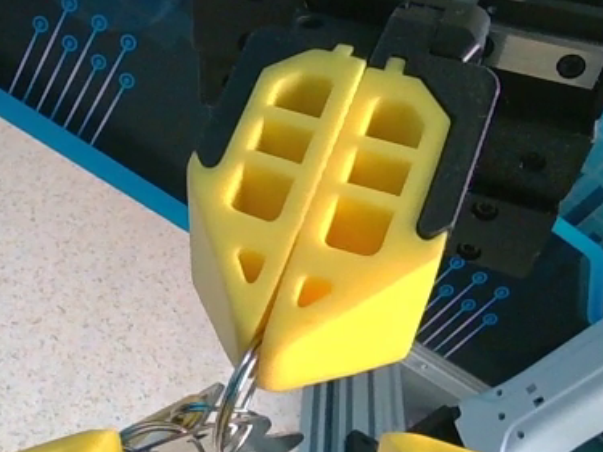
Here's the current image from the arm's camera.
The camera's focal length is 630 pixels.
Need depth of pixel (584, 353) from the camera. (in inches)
18.0 inches.

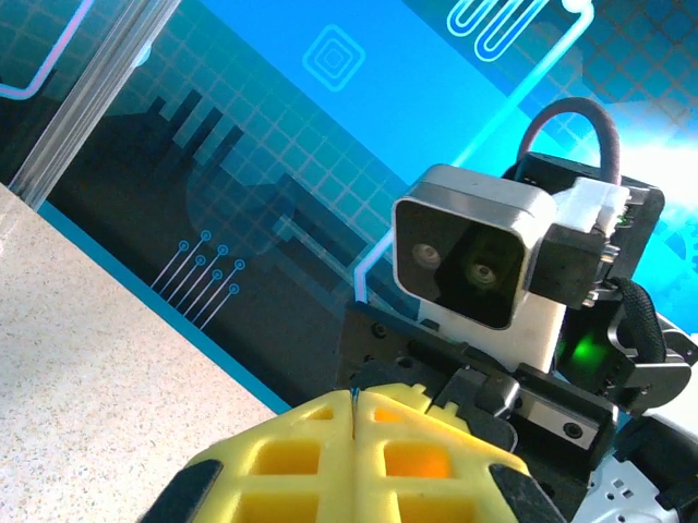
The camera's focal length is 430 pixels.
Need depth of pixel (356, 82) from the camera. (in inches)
25.2 inches.

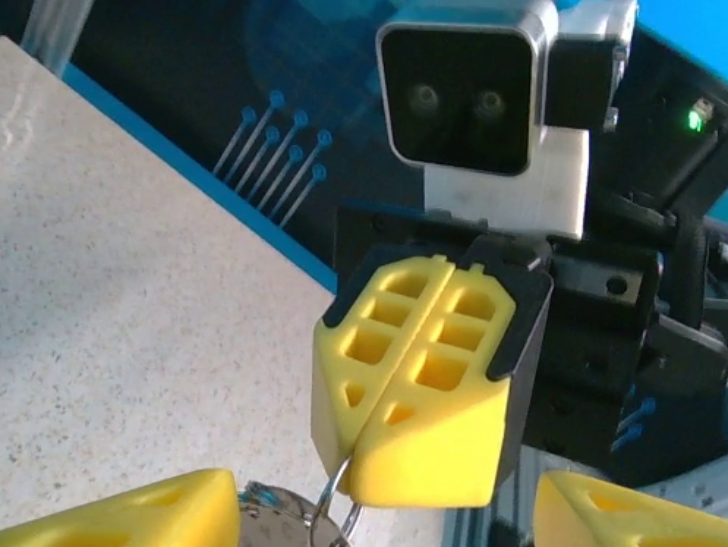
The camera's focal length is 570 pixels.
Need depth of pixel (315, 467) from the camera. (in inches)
19.5 inches.

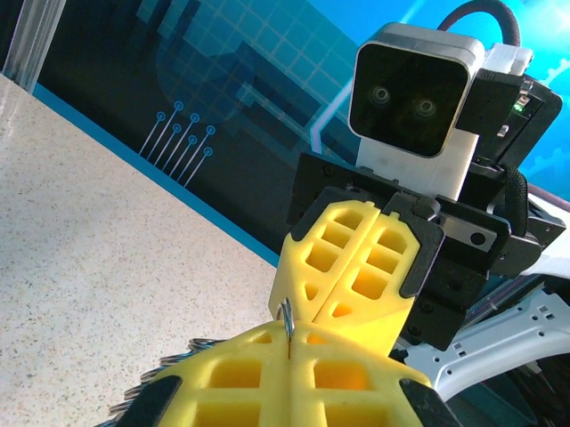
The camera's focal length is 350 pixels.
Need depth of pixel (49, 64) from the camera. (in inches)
25.6 inches.

